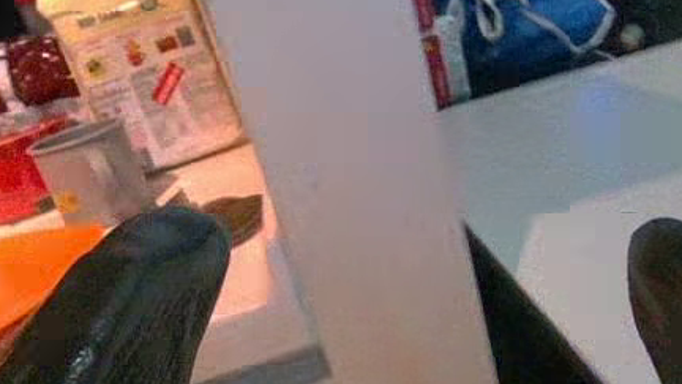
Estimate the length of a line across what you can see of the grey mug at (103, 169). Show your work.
Real span ≈ 7.4 cm
Edges: (52, 195), (134, 155)
Apparent span = √((134 − 52)² + (195 − 155)²) = 91 px
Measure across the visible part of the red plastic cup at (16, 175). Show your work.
Real span ≈ 8.0 cm
Edges: (3, 137), (30, 215)
Apparent span = √((30 − 3)² + (215 − 137)²) = 83 px
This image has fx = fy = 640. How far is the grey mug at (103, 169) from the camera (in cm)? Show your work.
Depth = focal length × real span ÷ apparent span = 640 × 7.4 ÷ 91 = 52.0 cm
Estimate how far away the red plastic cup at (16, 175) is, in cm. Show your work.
Depth = focal length × real span ÷ apparent span = 640 × 8.0 ÷ 83 = 61.7 cm
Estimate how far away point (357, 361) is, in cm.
36.0
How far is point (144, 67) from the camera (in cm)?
61.9
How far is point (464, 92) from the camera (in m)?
0.904
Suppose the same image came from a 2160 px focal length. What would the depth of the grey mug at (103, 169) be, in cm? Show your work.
Depth = focal length × real span ÷ apparent span = 2160 × 7.4 ÷ 91 = 175.6 cm
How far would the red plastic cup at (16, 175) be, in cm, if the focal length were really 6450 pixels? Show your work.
Depth = focal length × real span ÷ apparent span = 6450 × 8.0 ÷ 83 = 621.7 cm
